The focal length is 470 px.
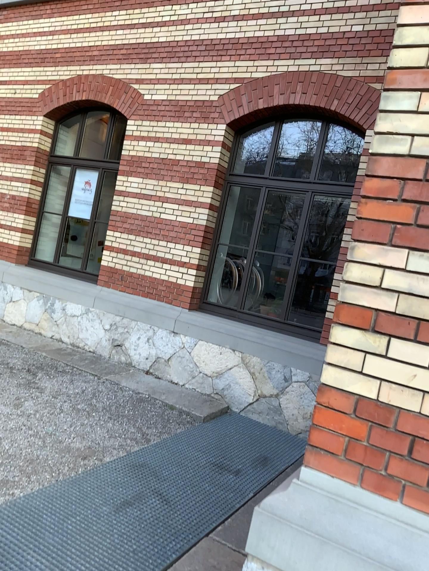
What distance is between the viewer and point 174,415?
4.80m

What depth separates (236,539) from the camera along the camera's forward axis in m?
2.82

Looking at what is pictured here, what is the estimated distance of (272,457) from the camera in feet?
13.9

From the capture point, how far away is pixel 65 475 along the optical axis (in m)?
3.25

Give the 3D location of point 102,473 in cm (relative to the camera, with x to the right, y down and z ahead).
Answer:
(-79, 138, 338)

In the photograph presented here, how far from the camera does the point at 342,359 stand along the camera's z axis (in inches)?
61.6

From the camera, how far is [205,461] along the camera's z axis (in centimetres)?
392

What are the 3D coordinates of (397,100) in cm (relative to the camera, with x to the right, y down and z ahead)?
(59, -57, 152)

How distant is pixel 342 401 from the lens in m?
1.54

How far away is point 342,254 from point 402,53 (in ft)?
2.24

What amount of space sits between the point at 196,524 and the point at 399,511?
1.85 meters

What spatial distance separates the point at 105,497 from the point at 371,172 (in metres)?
2.62

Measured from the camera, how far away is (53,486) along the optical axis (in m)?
3.08

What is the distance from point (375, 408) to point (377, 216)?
2.00 ft

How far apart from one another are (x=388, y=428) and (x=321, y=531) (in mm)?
378

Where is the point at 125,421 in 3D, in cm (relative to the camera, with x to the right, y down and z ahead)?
(-82, 132, 439)

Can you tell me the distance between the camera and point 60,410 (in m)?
4.33

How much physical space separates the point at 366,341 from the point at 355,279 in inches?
8.0
